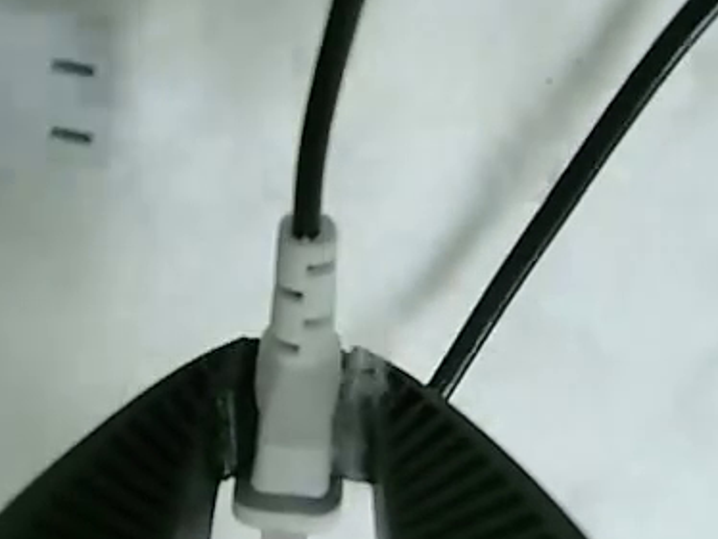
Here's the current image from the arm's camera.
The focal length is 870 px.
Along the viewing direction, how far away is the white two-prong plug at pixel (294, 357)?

122 millimetres.

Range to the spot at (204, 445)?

110 millimetres.

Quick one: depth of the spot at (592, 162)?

157 millimetres.

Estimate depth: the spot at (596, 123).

155 millimetres.

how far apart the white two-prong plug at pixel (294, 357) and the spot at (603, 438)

109 millimetres.

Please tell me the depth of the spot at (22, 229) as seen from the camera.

176 millimetres.

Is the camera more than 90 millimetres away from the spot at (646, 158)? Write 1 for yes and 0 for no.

1

